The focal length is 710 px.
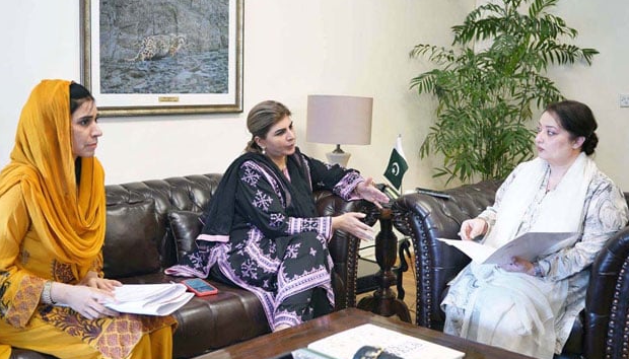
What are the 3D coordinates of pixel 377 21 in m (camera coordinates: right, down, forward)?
(0.45, -1.12, 5.03)

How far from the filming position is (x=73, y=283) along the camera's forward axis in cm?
244

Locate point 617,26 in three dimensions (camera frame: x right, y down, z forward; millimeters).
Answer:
(2195, -1107, 5174)

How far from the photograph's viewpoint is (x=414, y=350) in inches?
74.5

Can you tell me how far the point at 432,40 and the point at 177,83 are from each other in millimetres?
2482

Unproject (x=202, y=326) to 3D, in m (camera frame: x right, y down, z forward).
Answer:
(-0.42, 0.55, 2.64)

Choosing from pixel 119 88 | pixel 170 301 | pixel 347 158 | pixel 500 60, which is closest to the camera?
pixel 170 301

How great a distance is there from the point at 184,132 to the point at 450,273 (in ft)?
5.58

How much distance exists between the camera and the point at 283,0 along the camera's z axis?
432cm

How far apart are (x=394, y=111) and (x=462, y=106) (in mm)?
644

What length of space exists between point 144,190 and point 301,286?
0.88 metres

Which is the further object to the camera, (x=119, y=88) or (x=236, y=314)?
(x=119, y=88)

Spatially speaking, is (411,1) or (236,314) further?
(411,1)

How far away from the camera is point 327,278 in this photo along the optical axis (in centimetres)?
293

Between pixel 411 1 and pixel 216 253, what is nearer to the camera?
pixel 216 253

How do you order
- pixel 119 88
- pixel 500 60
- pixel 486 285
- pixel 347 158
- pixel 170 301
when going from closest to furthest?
pixel 170 301
pixel 486 285
pixel 119 88
pixel 347 158
pixel 500 60

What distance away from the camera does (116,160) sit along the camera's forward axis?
3582 millimetres

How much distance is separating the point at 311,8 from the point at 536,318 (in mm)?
2637

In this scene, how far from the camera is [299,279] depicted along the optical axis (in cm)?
285

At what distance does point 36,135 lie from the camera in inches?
90.1

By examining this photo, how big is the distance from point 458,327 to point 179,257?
1.22 metres

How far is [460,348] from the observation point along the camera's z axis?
205cm

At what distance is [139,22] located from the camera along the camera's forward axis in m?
3.57
